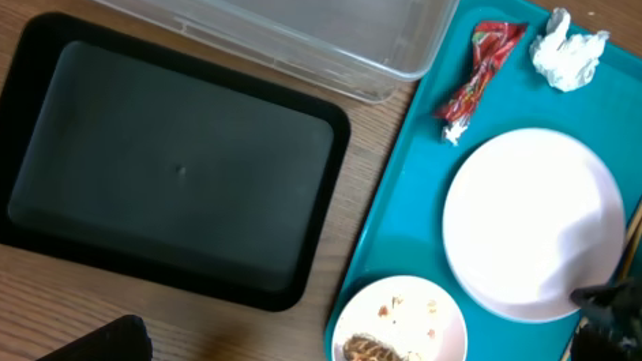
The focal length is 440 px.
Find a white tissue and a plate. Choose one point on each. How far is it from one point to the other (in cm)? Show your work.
White tissue: pixel (566, 56), depth ≈ 42.8 cm
Plate: pixel (532, 211), depth ≈ 44.9 cm
Difference across the image ≈ 15.4 cm
Depth difference = 44.9 − 42.8 = 2.1 cm
Straight-line distance = √(difference across the image² + depth difference²) = √(15.4² + 2.1²) = 15.5 cm
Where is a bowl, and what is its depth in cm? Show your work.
Location: (393, 328)
Edges: (333, 345), (466, 345)
Size in pixels = 466 − 333 = 133 px
True size ≈ 12.0 cm
Distance from the camera = focal length × true size ÷ size in pixels = 440 × 12.0 ÷ 133 = 39.7 cm
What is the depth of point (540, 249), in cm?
45.0
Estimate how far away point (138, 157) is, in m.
0.386
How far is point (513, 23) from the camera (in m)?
0.425
